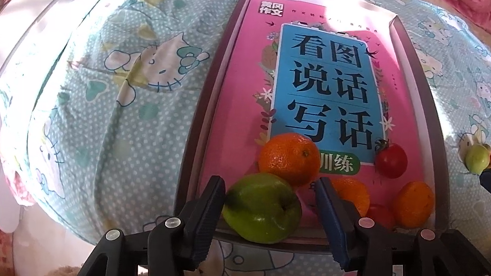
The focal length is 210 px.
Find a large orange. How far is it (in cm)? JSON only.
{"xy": [289, 159], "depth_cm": 13.1}
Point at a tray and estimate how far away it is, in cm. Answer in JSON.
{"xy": [424, 82], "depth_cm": 19.7}
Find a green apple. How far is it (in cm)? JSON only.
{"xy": [262, 208], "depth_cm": 10.4}
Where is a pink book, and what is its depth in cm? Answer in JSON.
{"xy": [325, 82], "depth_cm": 20.3}
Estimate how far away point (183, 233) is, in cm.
7.2
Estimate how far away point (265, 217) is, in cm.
10.3
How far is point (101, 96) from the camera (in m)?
0.16
